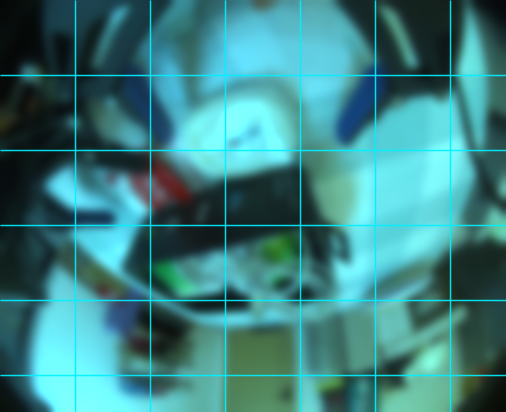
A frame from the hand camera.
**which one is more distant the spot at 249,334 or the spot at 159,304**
The spot at 249,334.

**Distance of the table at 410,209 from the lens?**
18.2 centimetres.

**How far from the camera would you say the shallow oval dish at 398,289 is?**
27.4 centimetres.

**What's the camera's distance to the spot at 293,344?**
177.7 centimetres.

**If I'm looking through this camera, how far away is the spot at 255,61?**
10.2 centimetres.

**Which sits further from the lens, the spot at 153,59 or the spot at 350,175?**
The spot at 350,175.

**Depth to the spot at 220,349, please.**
197.1 centimetres.

